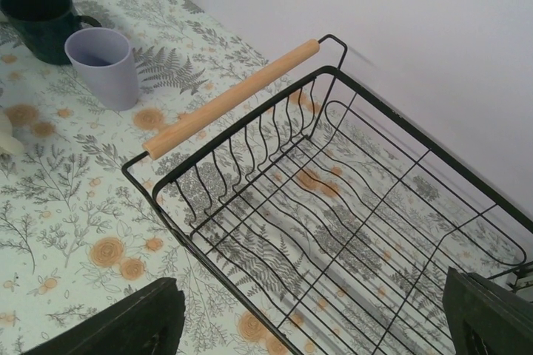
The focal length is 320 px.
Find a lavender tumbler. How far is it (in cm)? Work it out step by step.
Location: (98, 48)
Edges: (85, 82), (131, 50)
Size in the image = sqrt((131 - 85)^2 + (82 - 50)^2) = 56 px
Physical size ≈ 7.8 cm
Distance = focal length * physical size / size in the image = 320 * 7.8 / 56 = 44.6 cm
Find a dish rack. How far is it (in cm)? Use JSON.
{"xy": [335, 208], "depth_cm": 52.7}
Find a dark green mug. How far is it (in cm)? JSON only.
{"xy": [55, 25], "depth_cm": 46.5}
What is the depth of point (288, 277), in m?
0.46
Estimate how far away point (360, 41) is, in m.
0.49
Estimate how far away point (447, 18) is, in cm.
39.9
